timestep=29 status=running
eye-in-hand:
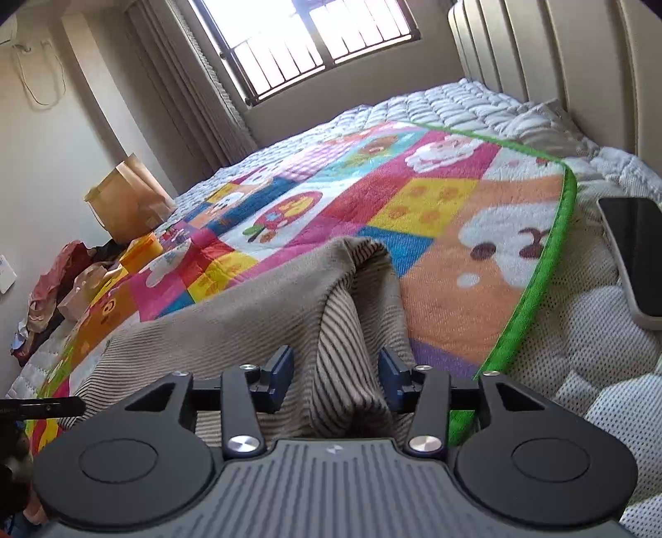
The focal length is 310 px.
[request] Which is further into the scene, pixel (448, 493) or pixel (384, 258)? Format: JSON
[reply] {"result": "pixel (384, 258)"}
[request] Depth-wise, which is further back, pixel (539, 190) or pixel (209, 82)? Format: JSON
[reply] {"result": "pixel (209, 82)"}
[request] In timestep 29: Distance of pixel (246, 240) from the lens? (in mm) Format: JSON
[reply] {"result_mm": 466}
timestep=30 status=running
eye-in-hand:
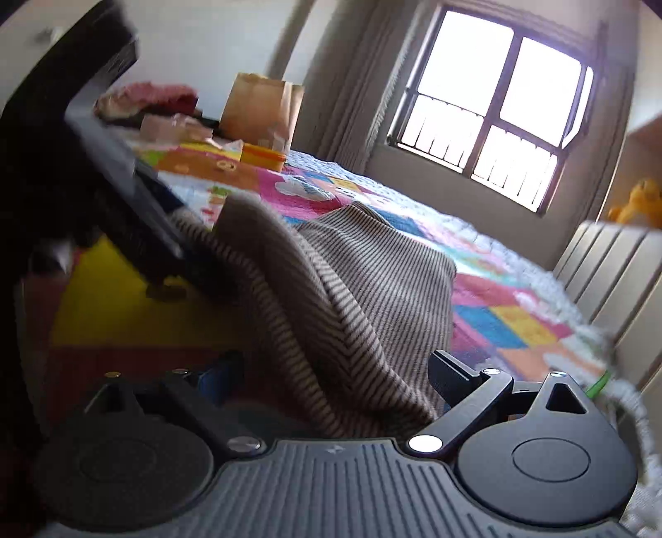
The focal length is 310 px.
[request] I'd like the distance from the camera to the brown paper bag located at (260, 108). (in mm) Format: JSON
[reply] {"result_mm": 1154}
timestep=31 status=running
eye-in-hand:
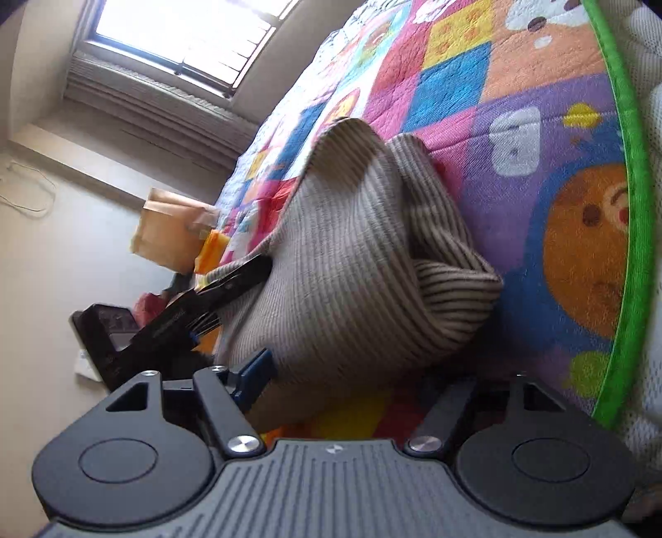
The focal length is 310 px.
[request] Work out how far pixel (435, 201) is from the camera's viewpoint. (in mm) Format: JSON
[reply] {"result_mm": 142}
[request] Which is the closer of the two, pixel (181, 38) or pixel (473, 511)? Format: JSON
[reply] {"result": "pixel (473, 511)"}
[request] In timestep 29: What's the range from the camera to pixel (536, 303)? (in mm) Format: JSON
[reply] {"result_mm": 157}
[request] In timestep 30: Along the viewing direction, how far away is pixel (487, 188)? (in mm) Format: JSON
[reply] {"result_mm": 2028}
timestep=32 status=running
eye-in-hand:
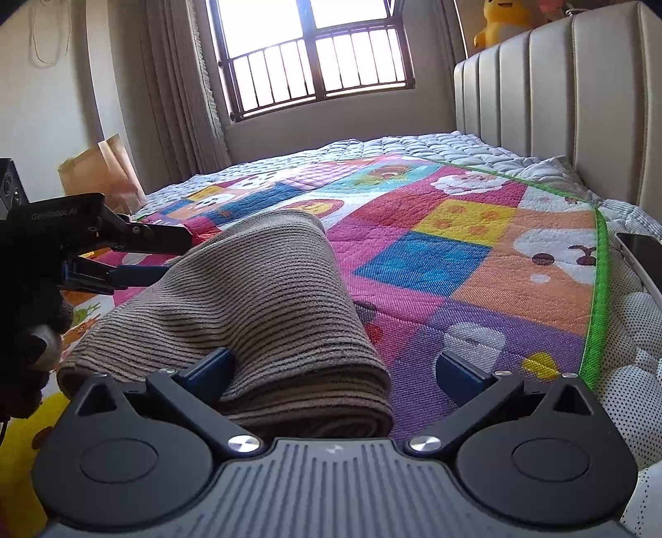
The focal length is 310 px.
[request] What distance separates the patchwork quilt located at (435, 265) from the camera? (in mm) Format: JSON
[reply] {"result_mm": 262}
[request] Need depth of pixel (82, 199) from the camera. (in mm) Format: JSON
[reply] {"result_mm": 115}
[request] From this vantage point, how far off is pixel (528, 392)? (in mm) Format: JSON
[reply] {"result_mm": 75}
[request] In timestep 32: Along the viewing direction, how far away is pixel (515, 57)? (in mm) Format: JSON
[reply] {"result_mm": 503}
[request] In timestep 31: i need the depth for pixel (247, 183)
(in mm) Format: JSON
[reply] {"result_mm": 899}
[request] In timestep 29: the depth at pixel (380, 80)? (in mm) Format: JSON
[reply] {"result_mm": 1755}
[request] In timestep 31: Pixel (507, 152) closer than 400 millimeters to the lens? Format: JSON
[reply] {"result": true}
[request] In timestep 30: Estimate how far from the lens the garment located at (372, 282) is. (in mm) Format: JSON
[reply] {"result_mm": 263}
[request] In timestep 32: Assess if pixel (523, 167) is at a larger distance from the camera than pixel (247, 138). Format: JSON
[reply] {"result": false}
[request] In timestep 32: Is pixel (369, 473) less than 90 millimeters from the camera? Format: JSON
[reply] {"result": true}
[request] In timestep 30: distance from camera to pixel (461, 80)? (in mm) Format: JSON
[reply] {"result_mm": 1987}
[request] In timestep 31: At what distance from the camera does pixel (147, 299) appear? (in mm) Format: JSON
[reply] {"result_mm": 1300}
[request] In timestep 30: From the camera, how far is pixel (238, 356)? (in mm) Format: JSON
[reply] {"result_mm": 118}
